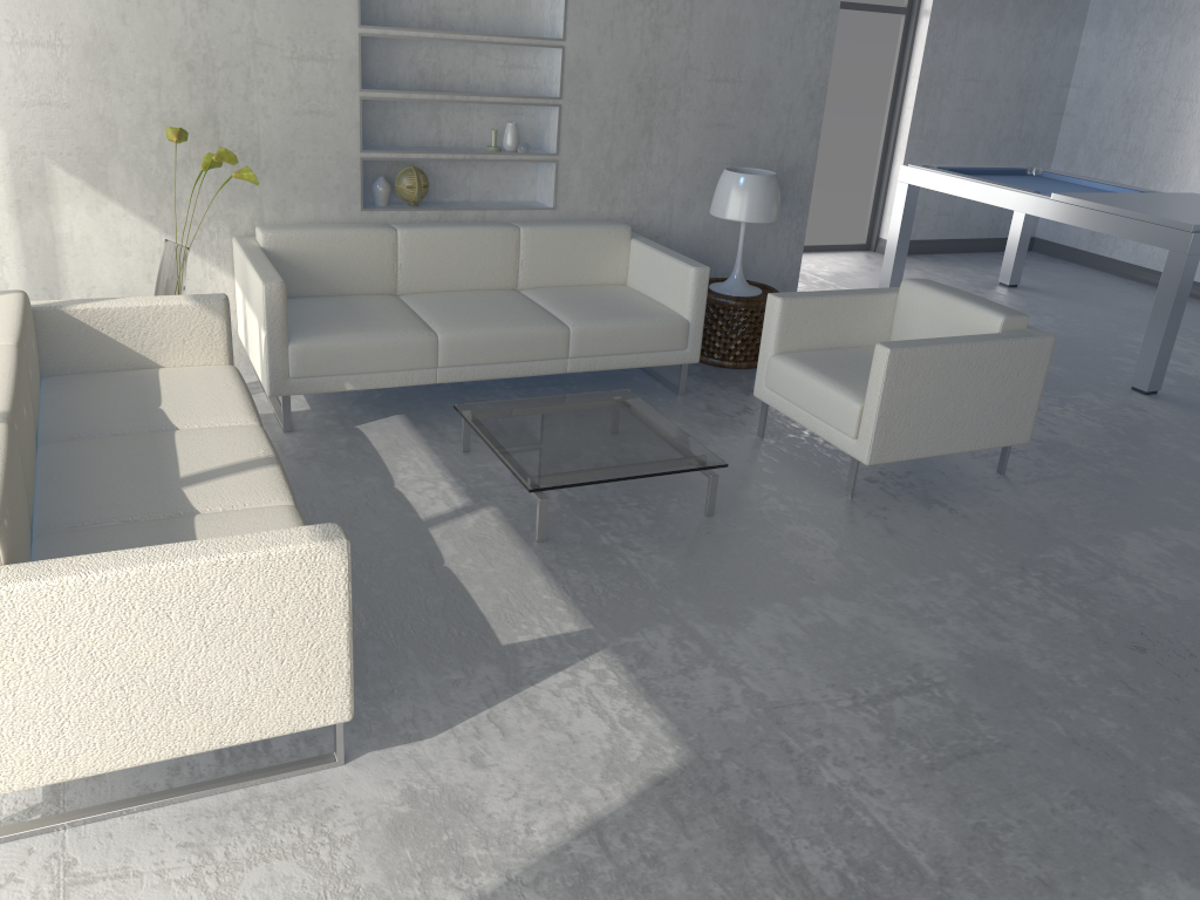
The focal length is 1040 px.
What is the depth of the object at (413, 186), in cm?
475.6
